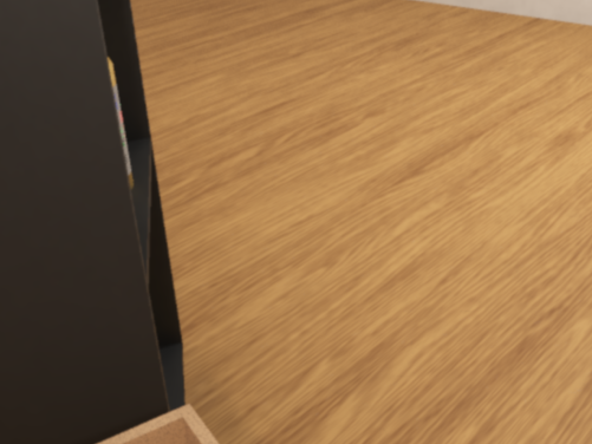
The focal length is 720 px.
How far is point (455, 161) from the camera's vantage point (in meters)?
1.40

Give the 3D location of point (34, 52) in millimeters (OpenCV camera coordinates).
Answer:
(-157, -102, 439)

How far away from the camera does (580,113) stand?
1.58 metres

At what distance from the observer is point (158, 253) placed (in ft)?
2.81

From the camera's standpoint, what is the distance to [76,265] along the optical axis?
20.16 inches

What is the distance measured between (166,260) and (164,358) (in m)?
0.13

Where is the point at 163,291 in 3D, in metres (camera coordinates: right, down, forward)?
(-0.162, 0.085, 0.881)

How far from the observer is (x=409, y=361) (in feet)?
2.93

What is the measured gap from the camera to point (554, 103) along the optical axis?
1.64 m

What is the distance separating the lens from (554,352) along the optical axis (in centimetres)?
89.8

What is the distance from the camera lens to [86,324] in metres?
0.54

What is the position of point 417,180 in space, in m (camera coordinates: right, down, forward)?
(0.222, -0.076, 1.333)

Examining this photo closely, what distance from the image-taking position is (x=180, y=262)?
3.656 feet
